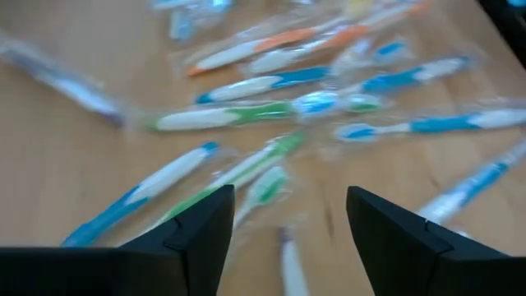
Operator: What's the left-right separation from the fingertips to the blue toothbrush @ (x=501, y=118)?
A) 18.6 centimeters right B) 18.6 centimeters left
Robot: A
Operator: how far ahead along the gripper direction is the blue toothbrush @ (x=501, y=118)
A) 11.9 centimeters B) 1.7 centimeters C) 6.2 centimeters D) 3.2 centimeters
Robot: A
